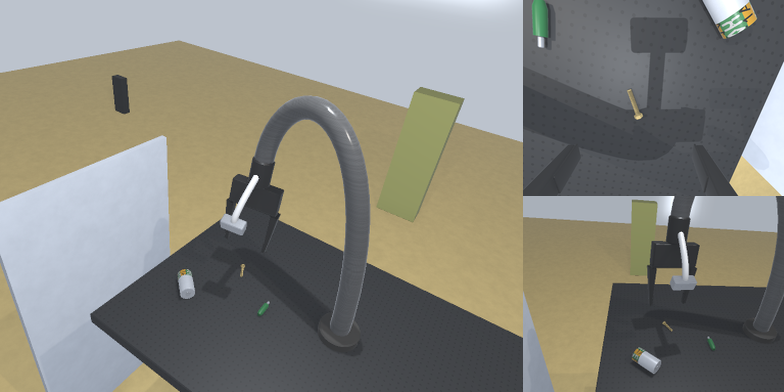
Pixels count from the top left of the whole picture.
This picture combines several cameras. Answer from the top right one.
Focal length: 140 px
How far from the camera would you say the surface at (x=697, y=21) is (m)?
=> About 0.161 meters.
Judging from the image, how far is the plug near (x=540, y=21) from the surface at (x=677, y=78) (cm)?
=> About 15.3 centimeters.
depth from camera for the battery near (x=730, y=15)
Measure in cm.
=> About 13.4 centimeters.
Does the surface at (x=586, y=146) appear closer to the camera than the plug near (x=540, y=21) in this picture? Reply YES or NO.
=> NO.
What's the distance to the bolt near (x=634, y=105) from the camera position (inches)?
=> About 6.9 inches.
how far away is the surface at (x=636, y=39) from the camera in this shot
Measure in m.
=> About 0.161 meters.
